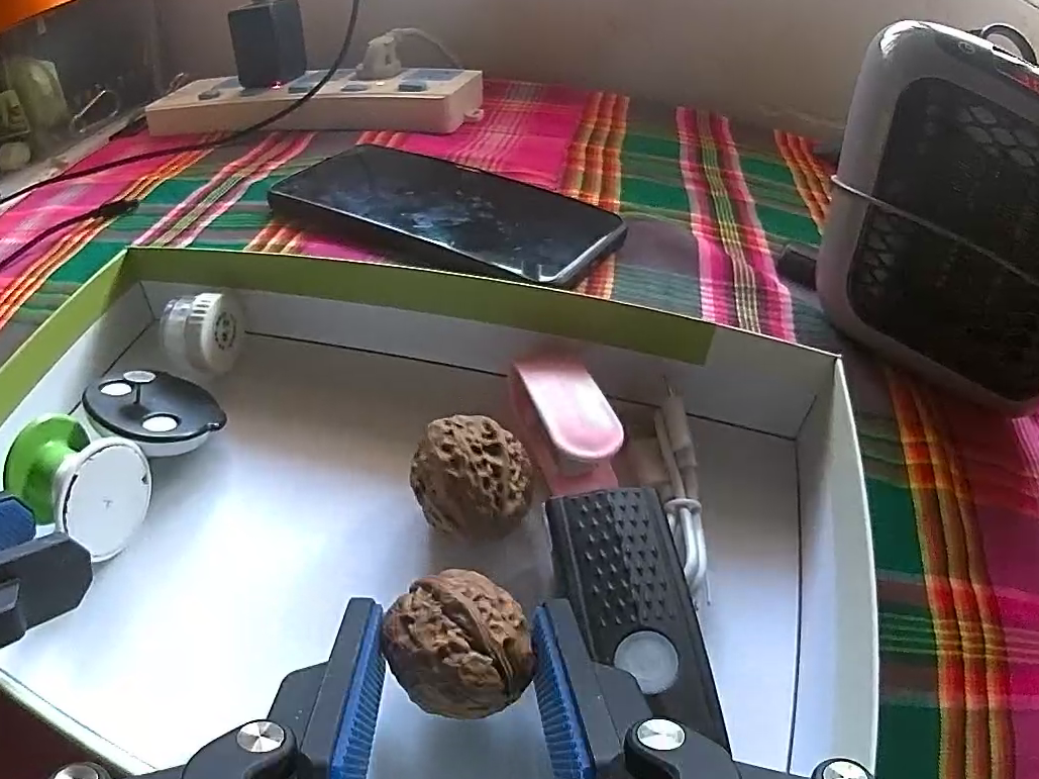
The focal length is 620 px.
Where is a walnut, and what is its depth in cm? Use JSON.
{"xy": [458, 652], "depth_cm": 10.8}
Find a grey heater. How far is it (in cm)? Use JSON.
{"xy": [952, 210], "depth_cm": 14.6}
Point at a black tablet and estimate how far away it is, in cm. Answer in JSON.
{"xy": [447, 214], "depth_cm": 25.3}
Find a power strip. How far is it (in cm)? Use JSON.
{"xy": [431, 100], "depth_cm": 33.7}
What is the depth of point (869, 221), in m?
0.170
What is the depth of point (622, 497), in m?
0.138
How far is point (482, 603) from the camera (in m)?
0.115
